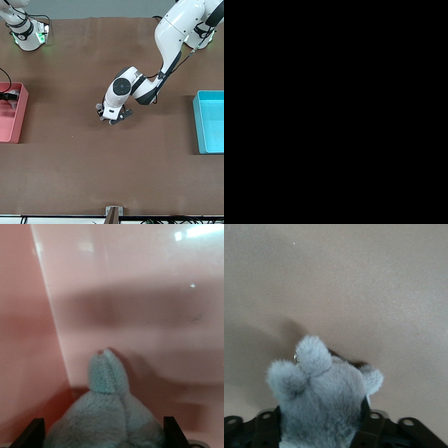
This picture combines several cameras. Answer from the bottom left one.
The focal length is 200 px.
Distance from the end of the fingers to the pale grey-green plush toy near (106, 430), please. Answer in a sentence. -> The gap between the jaw tips and the pale grey-green plush toy near (106, 430) is about 35 millimetres.
